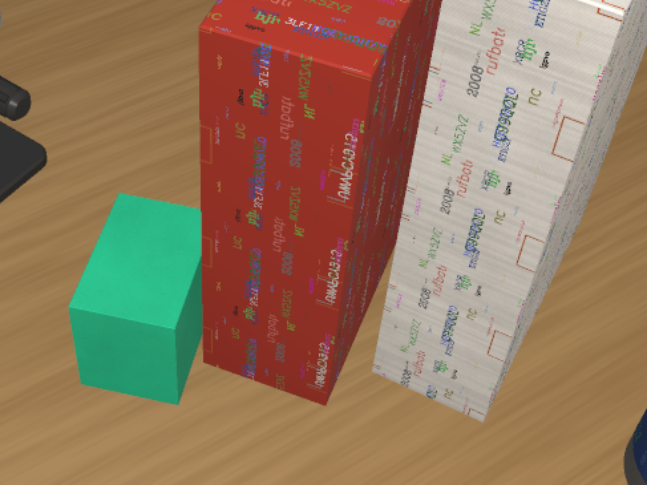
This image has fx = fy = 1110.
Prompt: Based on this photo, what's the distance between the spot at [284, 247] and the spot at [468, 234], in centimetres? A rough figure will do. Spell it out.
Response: seven centimetres

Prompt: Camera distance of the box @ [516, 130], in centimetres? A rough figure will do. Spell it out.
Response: thirty-nine centimetres

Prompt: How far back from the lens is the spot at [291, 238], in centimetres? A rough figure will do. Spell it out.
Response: forty-three centimetres

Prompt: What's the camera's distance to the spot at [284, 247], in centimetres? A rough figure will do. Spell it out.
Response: forty-four centimetres

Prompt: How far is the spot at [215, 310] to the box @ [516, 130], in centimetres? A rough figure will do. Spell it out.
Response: seventeen centimetres

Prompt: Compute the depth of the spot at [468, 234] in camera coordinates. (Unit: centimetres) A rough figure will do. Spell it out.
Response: forty-three centimetres

